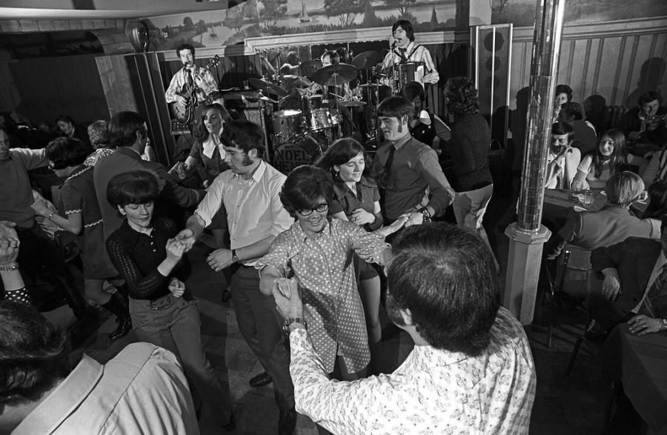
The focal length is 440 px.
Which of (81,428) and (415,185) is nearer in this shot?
(81,428)

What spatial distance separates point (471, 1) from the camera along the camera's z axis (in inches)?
273

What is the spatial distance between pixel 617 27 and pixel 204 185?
21.2 feet

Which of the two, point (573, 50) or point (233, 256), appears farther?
point (573, 50)

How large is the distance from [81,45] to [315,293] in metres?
11.7

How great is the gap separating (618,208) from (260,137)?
240cm

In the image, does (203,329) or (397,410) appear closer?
(397,410)

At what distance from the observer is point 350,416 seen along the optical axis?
121 cm

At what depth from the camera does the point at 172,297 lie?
8.16 ft

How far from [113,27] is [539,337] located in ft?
30.6

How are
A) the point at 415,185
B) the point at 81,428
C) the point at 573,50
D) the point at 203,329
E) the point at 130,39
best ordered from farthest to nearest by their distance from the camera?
the point at 130,39, the point at 573,50, the point at 203,329, the point at 415,185, the point at 81,428

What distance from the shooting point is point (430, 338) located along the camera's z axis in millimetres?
1147

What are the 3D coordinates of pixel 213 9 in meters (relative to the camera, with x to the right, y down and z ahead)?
(-2.29, -3.98, 8.40)

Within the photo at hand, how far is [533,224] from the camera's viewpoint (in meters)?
2.73

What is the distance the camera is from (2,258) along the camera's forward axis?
239 cm

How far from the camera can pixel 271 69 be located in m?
8.50

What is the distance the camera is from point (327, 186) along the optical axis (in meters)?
2.18

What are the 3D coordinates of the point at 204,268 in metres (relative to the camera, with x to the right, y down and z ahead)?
(-1.51, 0.60, 5.11)

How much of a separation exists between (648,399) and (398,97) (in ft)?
7.58

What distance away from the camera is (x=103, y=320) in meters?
4.24

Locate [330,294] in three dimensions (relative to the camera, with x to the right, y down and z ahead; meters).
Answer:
(-0.01, 0.40, 2.28)

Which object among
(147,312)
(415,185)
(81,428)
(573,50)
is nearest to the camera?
(81,428)

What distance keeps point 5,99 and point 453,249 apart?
13.6 metres
